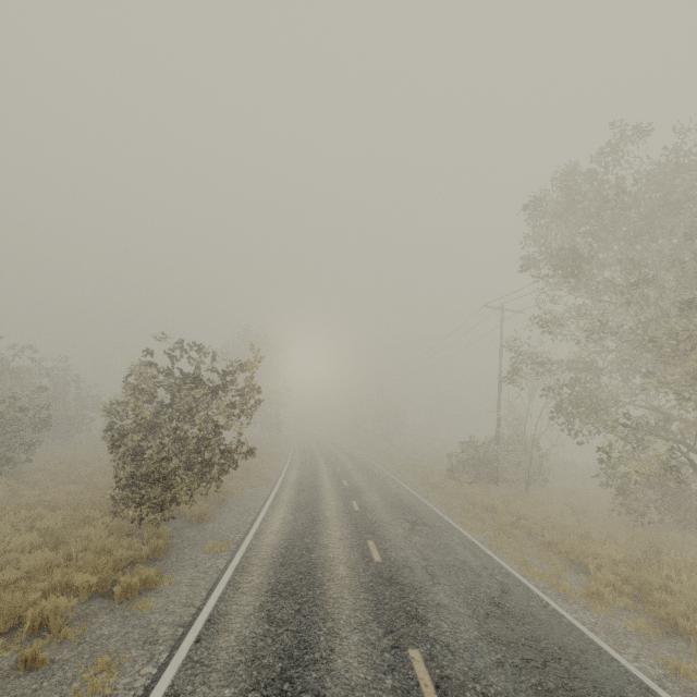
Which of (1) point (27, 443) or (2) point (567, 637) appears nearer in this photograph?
(2) point (567, 637)

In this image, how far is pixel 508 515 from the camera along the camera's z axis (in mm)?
14195

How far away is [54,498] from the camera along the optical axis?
40.0ft

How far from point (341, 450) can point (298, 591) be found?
32.1 m

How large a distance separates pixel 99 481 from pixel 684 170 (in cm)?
2578

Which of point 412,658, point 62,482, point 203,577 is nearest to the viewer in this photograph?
point 412,658

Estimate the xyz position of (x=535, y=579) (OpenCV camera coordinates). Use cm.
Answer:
(491, 608, 916)

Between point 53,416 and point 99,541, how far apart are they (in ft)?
82.8

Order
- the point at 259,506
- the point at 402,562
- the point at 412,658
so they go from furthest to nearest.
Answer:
the point at 259,506 > the point at 402,562 > the point at 412,658

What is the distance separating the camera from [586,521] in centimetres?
1529

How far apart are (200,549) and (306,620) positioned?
4924 millimetres

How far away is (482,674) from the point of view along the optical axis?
518cm

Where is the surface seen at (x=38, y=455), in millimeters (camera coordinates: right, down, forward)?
(-18976, 6570, 21344)

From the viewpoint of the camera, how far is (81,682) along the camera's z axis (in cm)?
491

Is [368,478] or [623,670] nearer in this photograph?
[623,670]

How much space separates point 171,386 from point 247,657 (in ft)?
26.4

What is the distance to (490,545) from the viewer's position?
11.4m

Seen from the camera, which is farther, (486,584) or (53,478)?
(53,478)

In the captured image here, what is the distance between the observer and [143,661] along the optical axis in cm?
536

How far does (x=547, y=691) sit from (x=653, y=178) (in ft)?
48.8

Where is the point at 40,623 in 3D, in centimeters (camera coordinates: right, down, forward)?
(-530, 473, 600)

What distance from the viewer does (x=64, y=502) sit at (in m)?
12.5

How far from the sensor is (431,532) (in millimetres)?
11930
